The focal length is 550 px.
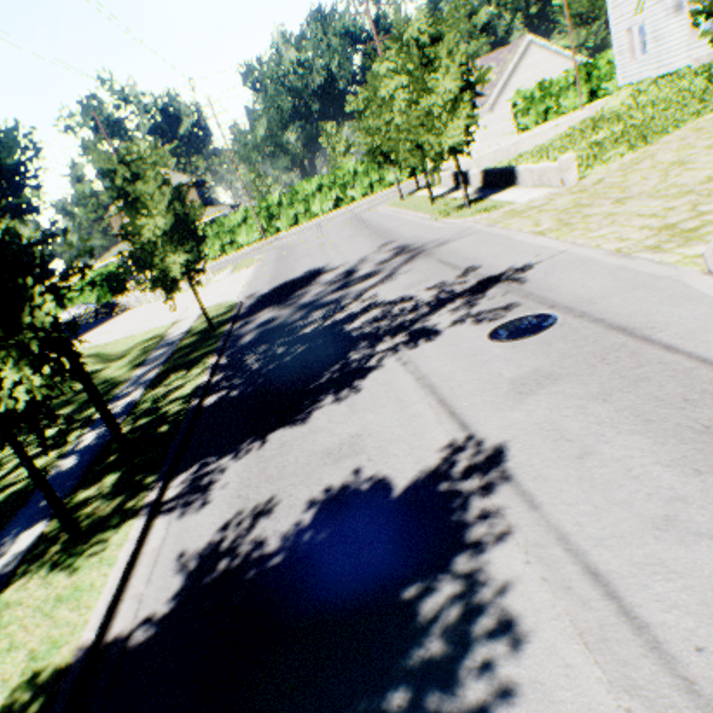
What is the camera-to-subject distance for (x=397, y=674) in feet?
12.8

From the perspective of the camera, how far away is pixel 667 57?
30095mm

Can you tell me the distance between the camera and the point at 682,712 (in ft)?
10.1

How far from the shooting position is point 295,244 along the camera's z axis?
38666 millimetres

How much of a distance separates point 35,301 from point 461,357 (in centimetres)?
628

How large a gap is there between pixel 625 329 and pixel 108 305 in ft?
120

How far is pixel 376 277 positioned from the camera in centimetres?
1800

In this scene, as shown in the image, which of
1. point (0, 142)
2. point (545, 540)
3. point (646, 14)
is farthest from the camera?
point (0, 142)

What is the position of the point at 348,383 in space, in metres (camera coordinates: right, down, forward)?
(-0.18, 0.53, 10.08)

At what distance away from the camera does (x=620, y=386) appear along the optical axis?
6.77m

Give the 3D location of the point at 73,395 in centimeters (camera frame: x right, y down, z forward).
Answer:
(-957, 135, 1803)

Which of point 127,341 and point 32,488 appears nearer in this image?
point 32,488

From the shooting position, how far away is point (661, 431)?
18.6ft

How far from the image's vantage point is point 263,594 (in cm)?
528

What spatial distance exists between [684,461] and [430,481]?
7.95ft

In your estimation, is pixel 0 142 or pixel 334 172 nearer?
pixel 334 172

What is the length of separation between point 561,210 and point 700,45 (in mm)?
18292

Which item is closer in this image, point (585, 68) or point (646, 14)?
point (646, 14)

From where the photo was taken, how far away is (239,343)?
16.6 m

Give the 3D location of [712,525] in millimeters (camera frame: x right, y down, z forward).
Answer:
(2736, 1328, 4344)

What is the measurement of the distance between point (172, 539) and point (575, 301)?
7528 millimetres

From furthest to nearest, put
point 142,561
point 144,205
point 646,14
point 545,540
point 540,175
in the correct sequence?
point 646,14
point 540,175
point 144,205
point 142,561
point 545,540

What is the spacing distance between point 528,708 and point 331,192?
52627 mm
